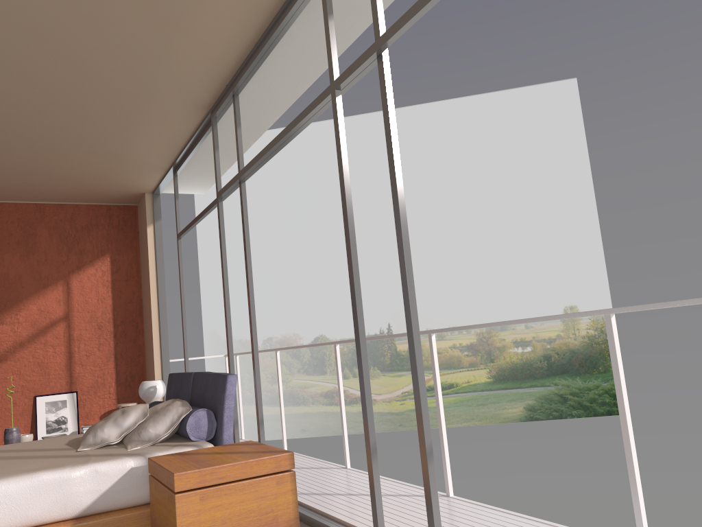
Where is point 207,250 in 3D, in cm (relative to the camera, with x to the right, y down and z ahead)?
(-605, -56, 2560)

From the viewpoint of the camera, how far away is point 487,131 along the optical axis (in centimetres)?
2382

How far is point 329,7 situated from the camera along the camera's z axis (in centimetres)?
328

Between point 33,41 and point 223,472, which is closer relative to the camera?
point 223,472

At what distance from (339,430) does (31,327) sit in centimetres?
1772

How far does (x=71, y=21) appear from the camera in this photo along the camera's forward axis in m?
3.72

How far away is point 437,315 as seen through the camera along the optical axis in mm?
23396

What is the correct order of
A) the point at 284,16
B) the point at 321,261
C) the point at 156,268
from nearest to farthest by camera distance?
the point at 284,16 → the point at 156,268 → the point at 321,261

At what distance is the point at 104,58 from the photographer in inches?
166

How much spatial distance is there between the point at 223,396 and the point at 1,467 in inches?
47.8

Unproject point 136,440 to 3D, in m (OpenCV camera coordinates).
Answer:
(-1.27, 1.05, 3.60)

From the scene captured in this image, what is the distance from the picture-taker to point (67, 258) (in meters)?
7.53

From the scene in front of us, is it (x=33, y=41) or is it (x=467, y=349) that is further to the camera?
(x=467, y=349)

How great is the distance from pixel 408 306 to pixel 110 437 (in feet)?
7.31

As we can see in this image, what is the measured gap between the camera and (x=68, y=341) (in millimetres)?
7384

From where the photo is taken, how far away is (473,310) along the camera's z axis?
23156mm

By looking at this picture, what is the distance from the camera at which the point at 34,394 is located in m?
7.12

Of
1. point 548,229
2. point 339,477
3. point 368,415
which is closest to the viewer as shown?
point 368,415

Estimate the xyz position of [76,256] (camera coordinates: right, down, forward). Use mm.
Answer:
(-3424, -90, 7582)

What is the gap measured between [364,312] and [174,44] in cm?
2023

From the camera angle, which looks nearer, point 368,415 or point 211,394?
point 368,415

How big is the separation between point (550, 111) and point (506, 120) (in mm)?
1641

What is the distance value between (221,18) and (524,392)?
20925 mm
